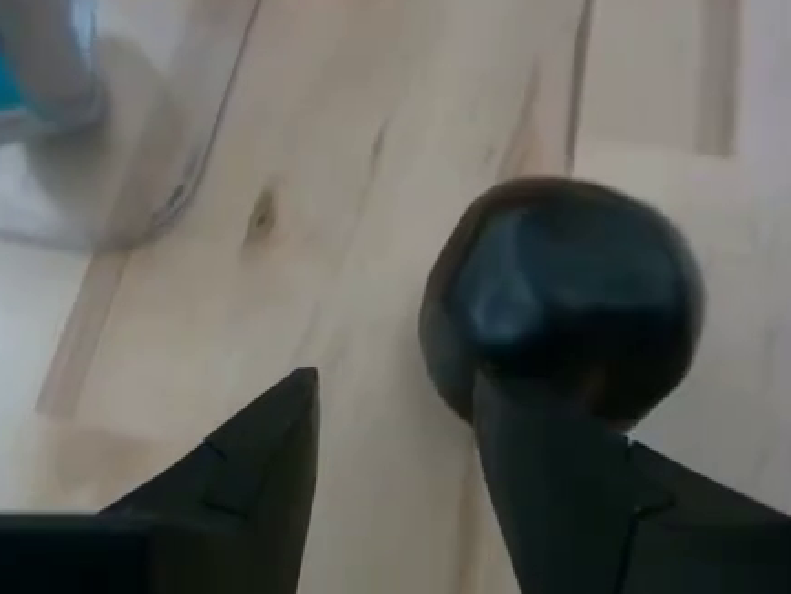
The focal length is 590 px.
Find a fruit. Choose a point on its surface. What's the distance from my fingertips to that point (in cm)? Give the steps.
Where the fingertips would meet: pixel (401, 388), depth ≈ 11.0 cm
Fruit: pixel (572, 298), depth ≈ 11.1 cm
Ahead = object depth − fingertip depth = 11.1 − 11.0 = 0.1 cm
Right of the fingertips ≈ 3.2 cm
Down from the fingertips ≈ -1.6 cm
Straight-line distance = √(ahead² + right² + down²) = √(0.1² + 3.2² + (-1.6)²) = 3.6 cm
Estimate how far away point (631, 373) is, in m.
0.112
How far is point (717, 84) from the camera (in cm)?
17.2
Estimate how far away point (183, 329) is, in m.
0.164
